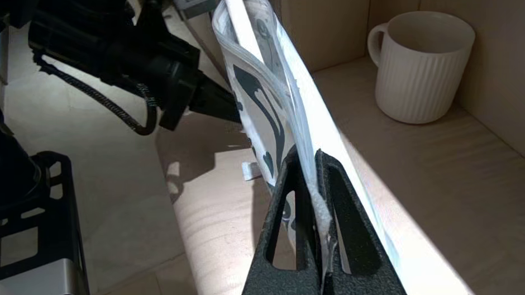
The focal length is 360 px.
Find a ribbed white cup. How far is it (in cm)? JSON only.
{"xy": [420, 59], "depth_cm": 36.0}
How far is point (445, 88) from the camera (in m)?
0.385
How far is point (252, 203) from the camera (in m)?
0.368
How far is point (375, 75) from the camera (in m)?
0.493
